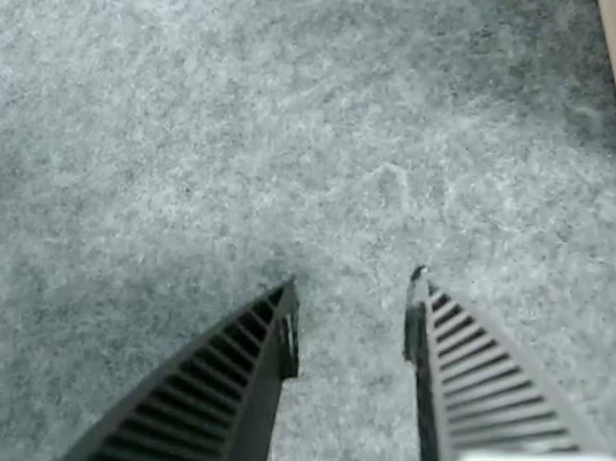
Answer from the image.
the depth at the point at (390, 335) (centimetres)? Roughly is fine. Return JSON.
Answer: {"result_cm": 17}
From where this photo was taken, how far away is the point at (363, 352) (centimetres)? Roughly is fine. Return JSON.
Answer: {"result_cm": 17}
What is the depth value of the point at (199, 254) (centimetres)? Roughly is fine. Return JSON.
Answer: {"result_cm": 19}
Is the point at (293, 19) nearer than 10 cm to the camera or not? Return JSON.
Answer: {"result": false}
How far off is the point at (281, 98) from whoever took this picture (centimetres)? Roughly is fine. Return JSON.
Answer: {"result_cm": 19}
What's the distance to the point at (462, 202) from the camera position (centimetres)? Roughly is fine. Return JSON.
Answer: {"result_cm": 17}
